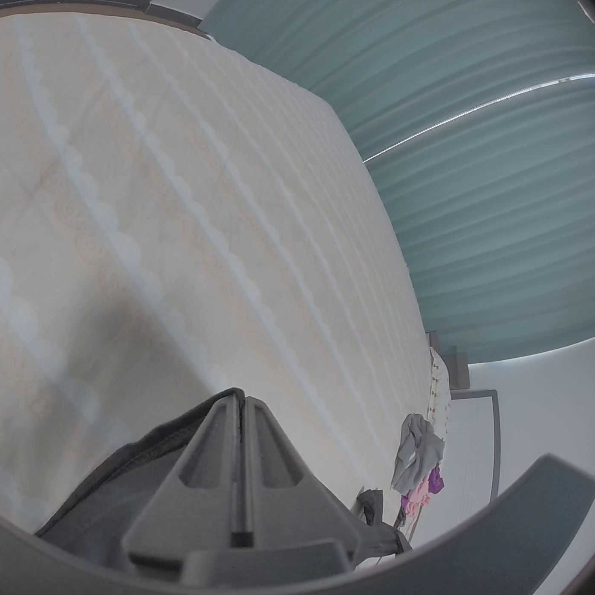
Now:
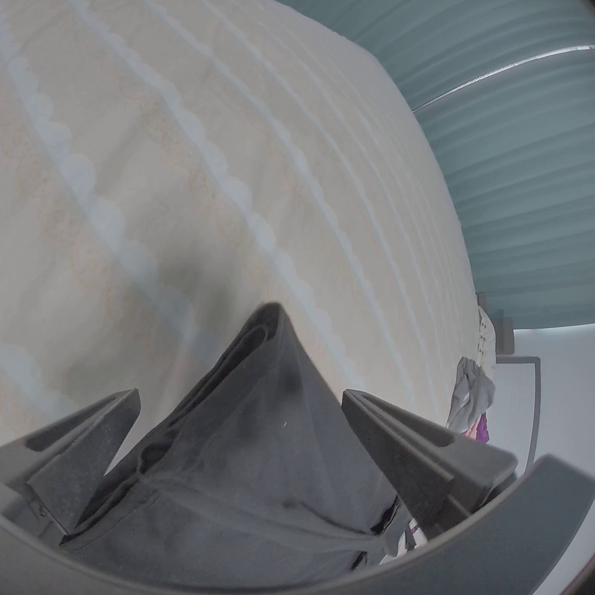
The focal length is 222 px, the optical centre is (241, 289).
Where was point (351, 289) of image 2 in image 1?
hidden
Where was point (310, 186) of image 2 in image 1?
[163, 320]
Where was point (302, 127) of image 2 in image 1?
[171, 230]
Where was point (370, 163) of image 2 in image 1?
[281, 251]
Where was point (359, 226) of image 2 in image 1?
[243, 348]
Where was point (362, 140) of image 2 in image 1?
[275, 221]
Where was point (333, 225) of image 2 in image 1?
[196, 363]
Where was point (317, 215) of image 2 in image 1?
[169, 358]
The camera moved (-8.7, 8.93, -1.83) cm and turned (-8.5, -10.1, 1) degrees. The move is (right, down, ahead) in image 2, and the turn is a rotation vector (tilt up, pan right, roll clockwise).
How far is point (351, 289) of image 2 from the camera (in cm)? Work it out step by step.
Same point in image 1: hidden, so can't triangulate
Depth: about 19.3 cm
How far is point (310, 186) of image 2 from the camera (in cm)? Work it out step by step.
Same point in image 1: (163, 320)
Lens distortion: too large to triangulate
Depth: about 17.8 cm
